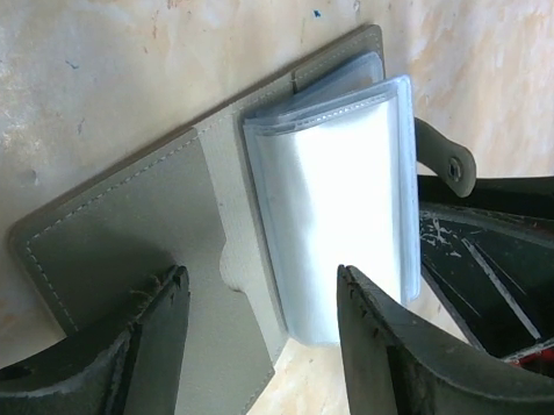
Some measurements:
Looking at the image, is the grey card holder located at (164, 214) situated on the gripper's left or right?
A) right B) left
B

In gripper-forward terms, how far away is the grey card holder located at (164, 214) from the tips? Report lengths in cm.
1.3 centimetres

